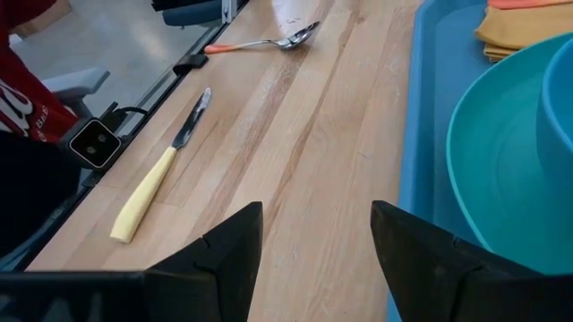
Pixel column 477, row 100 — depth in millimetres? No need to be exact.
Around 206 mm.
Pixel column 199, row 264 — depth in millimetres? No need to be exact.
Around 60 mm.
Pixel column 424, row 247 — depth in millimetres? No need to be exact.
Around 71 mm.
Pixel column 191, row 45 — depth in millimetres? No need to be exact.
Around 2625 mm.
